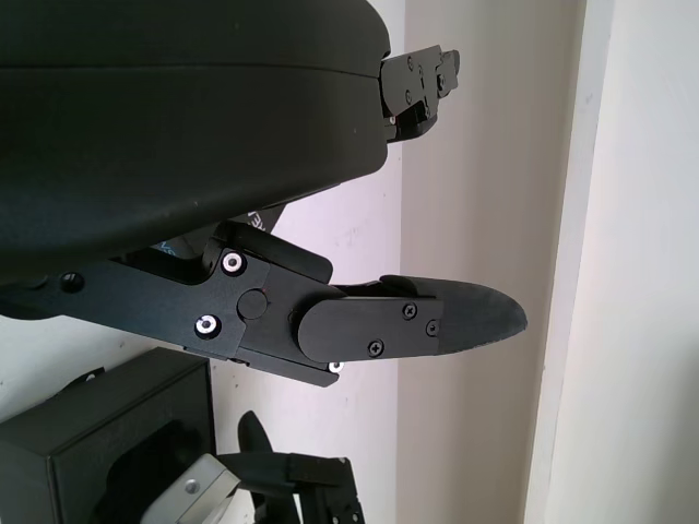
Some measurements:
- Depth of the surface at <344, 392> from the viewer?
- Approximately 41.1 cm.
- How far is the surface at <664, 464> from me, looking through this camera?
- 51.2 cm, roughly.
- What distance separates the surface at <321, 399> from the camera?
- Close to 37.2 cm.
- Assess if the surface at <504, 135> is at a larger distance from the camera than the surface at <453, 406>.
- no
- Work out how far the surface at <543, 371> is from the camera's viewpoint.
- 45.3 cm, roughly.
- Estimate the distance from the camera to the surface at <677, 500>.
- I'd say 52.1 cm.
